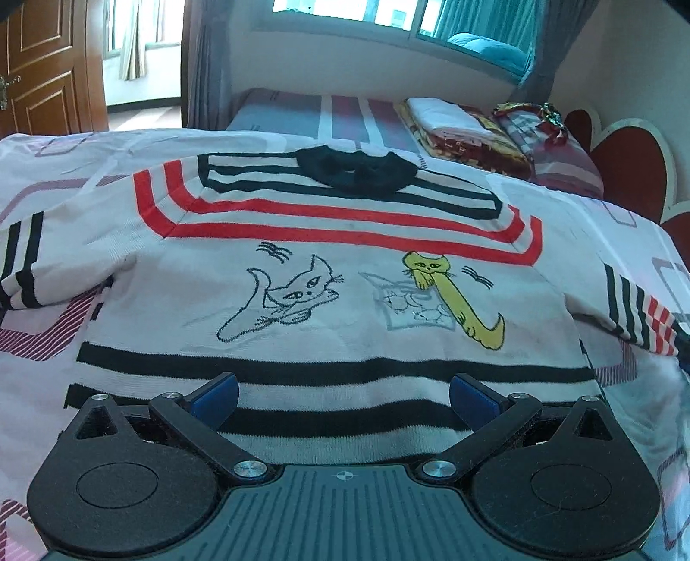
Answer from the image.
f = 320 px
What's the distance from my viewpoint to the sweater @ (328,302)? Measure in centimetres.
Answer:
23.9 centimetres
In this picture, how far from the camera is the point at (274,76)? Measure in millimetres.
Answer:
1372 millimetres
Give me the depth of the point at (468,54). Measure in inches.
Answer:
54.2 inches
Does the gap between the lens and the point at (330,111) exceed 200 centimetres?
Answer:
no
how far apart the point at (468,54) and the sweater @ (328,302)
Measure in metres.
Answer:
1.959 metres
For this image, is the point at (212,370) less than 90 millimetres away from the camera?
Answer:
no
